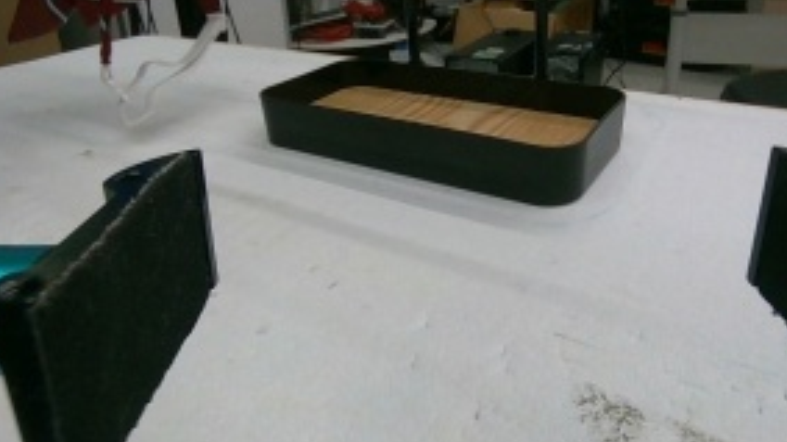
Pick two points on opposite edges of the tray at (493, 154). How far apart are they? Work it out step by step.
True size ≈ 19.7 cm
Edges: (263, 107), (617, 151)
Size in pixels = √((617 − 263)² + (151 − 107)²) = 357 px
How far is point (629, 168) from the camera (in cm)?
31.1
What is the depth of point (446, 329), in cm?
20.3
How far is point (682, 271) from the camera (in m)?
0.23
